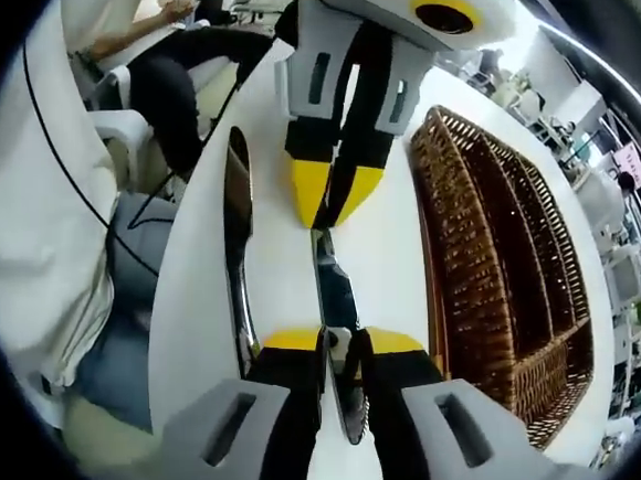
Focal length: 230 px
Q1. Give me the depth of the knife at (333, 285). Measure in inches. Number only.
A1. 5.5

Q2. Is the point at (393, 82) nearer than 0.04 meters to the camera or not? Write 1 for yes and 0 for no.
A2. 0

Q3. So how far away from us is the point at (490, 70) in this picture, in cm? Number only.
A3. 217.1

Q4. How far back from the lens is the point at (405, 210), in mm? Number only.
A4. 183

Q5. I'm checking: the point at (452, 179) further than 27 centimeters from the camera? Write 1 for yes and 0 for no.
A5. 0

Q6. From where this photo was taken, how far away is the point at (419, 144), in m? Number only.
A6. 0.210

